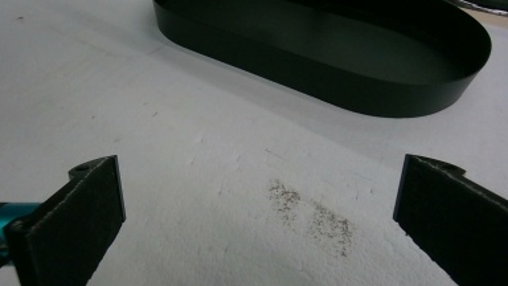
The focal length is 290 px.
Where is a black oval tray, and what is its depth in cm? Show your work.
Pixel: (389, 62)
Opposite edges: (213, 56), (487, 56)
Span in pixels = 487 - 213 = 274 px
Physical span ≈ 20.8 cm
Distance from the camera = focal length × physical span / span in pixels = 290 × 20.8 / 274 = 22.0 cm
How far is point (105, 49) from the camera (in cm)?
26.3
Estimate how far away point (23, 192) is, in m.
0.166
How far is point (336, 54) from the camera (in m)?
0.253
